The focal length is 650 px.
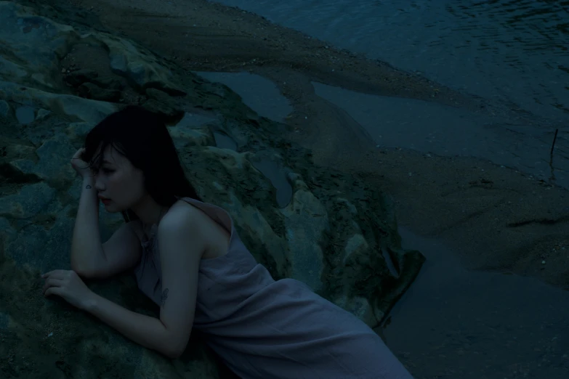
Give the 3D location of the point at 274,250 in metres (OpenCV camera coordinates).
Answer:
(-0.06, 0.34, 3.59)

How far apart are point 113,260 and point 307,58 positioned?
5.32m

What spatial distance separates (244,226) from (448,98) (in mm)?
4166

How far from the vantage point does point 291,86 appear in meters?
6.79

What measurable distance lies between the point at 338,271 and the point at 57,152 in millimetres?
1689

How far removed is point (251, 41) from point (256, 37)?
289 millimetres

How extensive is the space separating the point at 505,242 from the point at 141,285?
9.13 feet

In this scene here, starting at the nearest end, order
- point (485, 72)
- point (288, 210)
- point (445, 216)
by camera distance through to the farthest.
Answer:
point (288, 210) → point (445, 216) → point (485, 72)

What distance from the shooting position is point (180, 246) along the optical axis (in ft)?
7.59

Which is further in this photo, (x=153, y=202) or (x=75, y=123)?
(x=75, y=123)

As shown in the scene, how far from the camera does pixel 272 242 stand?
361 cm

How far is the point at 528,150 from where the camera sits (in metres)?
5.91

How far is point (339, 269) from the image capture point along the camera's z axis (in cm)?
380

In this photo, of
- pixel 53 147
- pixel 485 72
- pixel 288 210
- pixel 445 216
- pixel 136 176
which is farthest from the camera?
pixel 485 72

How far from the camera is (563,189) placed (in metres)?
5.20

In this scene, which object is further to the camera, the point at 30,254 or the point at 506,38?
the point at 506,38

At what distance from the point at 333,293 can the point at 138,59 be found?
8.87ft

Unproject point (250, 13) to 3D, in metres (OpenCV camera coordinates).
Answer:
(-0.50, -2.57, 9.46)

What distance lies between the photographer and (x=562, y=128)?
636 centimetres

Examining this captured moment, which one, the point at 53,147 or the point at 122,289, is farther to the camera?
the point at 53,147

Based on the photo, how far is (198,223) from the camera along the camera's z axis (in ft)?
7.84

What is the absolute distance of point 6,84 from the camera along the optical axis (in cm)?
377

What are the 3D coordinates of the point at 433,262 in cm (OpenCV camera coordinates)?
(99, 49, 432)
